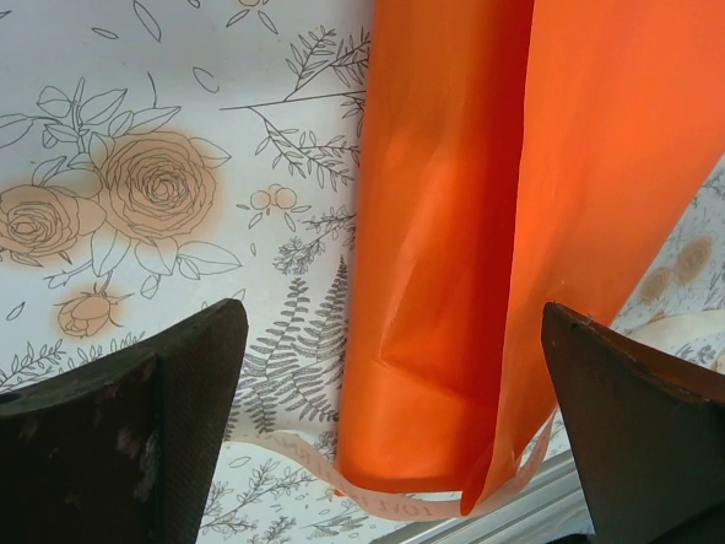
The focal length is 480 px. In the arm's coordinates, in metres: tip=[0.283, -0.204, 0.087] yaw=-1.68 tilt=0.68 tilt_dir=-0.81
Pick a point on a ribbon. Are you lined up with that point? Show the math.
Ribbon: at (380, 504)
Going straight down, the gripper lands at: (312, 237)
Error right in the image ≈ 0.026 m
Error up in the image ≈ -0.166 m
Image right, in the arm's axes = (cos(yaw), sin(yaw)) = (cos(-1.68), sin(-1.68)) = (-0.109, -0.994)
Image up, in the arm's axes = (-sin(yaw), cos(yaw)) = (0.994, -0.109)
Move = error right * image right + error up * image up = 0.026 * (-0.109, -0.994) + (-0.166) * (0.994, -0.109) = (-0.168, -0.008) m
Target = tip + move = (0.283, -0.204) + (-0.168, -0.008) = (0.115, -0.212) m
Distance to move = sqrt((-0.168)^2 + (-0.008)^2) = 0.168 m
Lined up (within 0.02 m)? 0.168 >= 0.02, so no
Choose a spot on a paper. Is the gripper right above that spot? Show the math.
Paper: at (491, 202)
Going straight down, the gripper lands at: (312, 237)
Error right in the image ≈ 0.063 m
Error up in the image ≈ 0.018 m
Image right, in the arm's axes = (cos(yaw), sin(yaw)) = (cos(-1.68), sin(-1.68)) = (-0.109, -0.994)
Image up, in the arm's axes = (-sin(yaw), cos(yaw)) = (0.994, -0.109)
Move = error right * image right + error up * image up = 0.063 * (-0.109, -0.994) + 0.018 * (0.994, -0.109) = (0.011, -0.065) m
Target = tip + move = (0.283, -0.204) + (0.011, -0.065) = (0.294, -0.269) m
Distance to move = sqrt(0.011^2 + (-0.065)^2) = 0.066 m
Lined up (within 0.02 m)? 0.066 >= 0.02, so no
